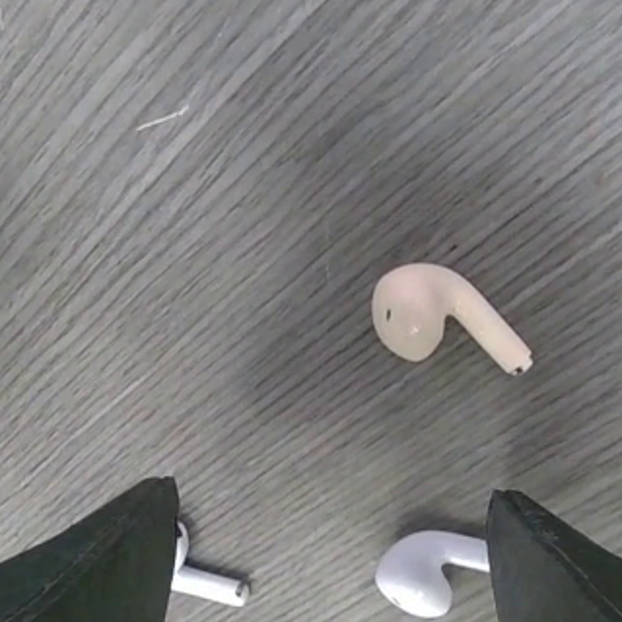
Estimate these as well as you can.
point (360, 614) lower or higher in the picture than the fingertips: lower
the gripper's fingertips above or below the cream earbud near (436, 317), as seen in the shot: below
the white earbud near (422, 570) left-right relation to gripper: right
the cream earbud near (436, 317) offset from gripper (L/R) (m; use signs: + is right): 0.019
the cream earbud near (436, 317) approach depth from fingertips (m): 0.020
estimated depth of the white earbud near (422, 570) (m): 0.163
